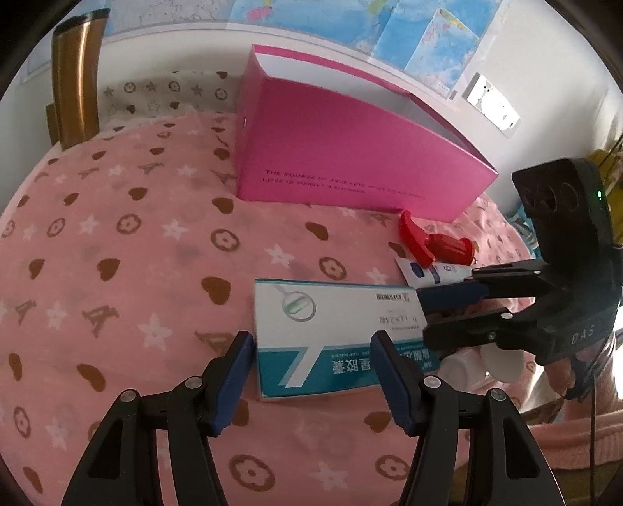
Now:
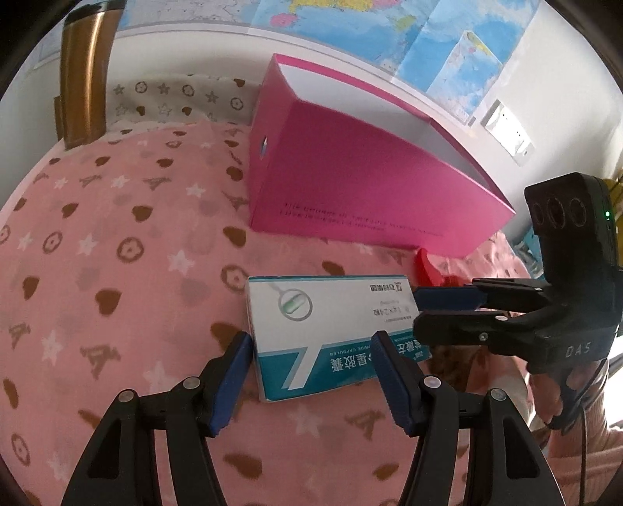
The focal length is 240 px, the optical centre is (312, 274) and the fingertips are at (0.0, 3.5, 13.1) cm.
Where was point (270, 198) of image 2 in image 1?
[252, 167]
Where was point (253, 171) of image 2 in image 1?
[238, 150]
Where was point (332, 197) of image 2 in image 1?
[313, 163]
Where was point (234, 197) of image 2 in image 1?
[222, 173]
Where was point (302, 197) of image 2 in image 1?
[283, 165]
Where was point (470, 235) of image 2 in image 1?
[456, 197]
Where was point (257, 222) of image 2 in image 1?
[243, 191]
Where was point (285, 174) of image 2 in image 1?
[263, 143]
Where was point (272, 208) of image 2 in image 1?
[255, 176]
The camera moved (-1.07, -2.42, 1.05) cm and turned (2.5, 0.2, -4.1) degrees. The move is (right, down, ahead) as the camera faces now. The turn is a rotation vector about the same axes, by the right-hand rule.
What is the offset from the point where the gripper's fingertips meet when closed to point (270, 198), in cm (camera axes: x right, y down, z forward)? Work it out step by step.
In image 1: (252, 167)
Lens distortion: too large to triangulate
Estimated depth ~ 15.6 cm
Right of the camera ~ -2.9 cm
Down from the camera ~ -5.2 cm
From the fingertips = (right, down, depth) - fingertips = (-2.9, -5.2, 15.6) - (0.0, 3.5, 13.1) = (-2.9, -8.7, 2.5) cm
Is that point where the fingertips would close? no
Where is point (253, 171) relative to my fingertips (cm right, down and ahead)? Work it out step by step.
In image 1: (238, 150)
Lens distortion: too large to triangulate
Estimated depth ~ 18.4 cm
Right of the camera ~ -4.9 cm
Down from the camera ~ -8.6 cm
From the fingertips = (right, down, depth) - fingertips = (-4.9, -8.6, 18.4) - (0.0, 3.5, 13.1) = (-4.9, -12.1, 5.3) cm
Is that point where the fingertips would close? no
